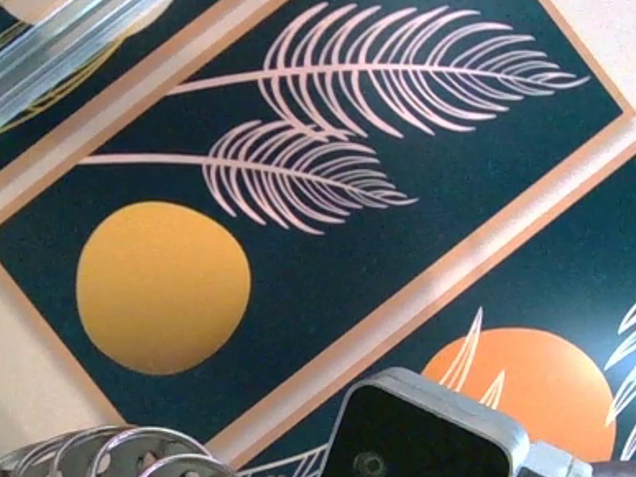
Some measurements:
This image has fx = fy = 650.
How far is the spot at pixel (631, 400) from where the picture was taken? Tell me briefly. About 69.9 centimeters.
How far is the spot at pixel (9, 407) from where the picture was taken? Tell me briefly. About 63.0 centimeters.
How far is the spot at pixel (429, 339) from where the picture was taken? Tell me briefly. About 68.2 centimeters.
How far is the spot at pixel (341, 73) from where the picture was taken? Tell me briefly. About 69.3 centimeters.
How far is the spot at pixel (17, 265) from where the picture was taken? Tell me briefly. About 64.3 centimeters.
How far is the spot at pixel (125, 347) from where the picture was taken? Tell me briefly. About 64.9 centimeters.
Check: the spot at pixel (188, 158) nearer than 100 centimeters to camera? (yes/no) yes
